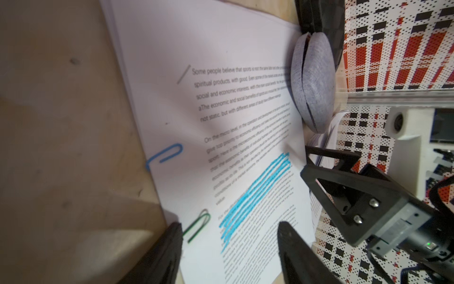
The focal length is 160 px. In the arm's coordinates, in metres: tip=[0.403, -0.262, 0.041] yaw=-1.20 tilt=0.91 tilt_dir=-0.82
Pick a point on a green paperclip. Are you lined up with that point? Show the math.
Green paperclip: pixel (202, 215)
Going straight down, the gripper lands at: (200, 212)
Offset right in the picture: about 0.002 m
Offset up in the picture: about -0.003 m
Picture right, in the arm's axes = (cos(yaw), sin(yaw)) = (cos(-1.20), sin(-1.20)) = (0.362, -0.932)
Picture up, in the arm's axes = (-sin(yaw), cos(yaw)) = (0.932, 0.362)
Move = offset right * picture right + offset up * picture up = 0.002 * (0.362, -0.932) + (-0.003) * (0.932, 0.362) = (-0.002, -0.003) m
New position = tip + move = (0.403, -0.262) + (-0.002, -0.003) = (0.401, -0.265) m
Length of the move = sqrt((-0.002)^2 + (-0.003)^2) = 0.004 m
Lined up (within 0.02 m)? 0.004 < 0.02, so yes
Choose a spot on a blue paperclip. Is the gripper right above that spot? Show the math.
Blue paperclip: pixel (178, 145)
Going straight down, the gripper lands at: (200, 212)
Offset right in the picture: about -0.014 m
Offset up in the picture: about 0.049 m
Picture right, in the arm's axes = (cos(yaw), sin(yaw)) = (cos(-1.20), sin(-1.20)) = (0.362, -0.932)
Picture up, in the arm's axes = (-sin(yaw), cos(yaw)) = (0.932, 0.362)
Move = offset right * picture right + offset up * picture up = -0.014 * (0.362, -0.932) + 0.049 * (0.932, 0.362) = (0.041, 0.031) m
New position = tip + move = (0.403, -0.262) + (0.041, 0.031) = (0.444, -0.231) m
Length of the move = sqrt(0.041^2 + 0.031^2) = 0.051 m
Lined up (within 0.02 m)? 0.051 >= 0.02, so no
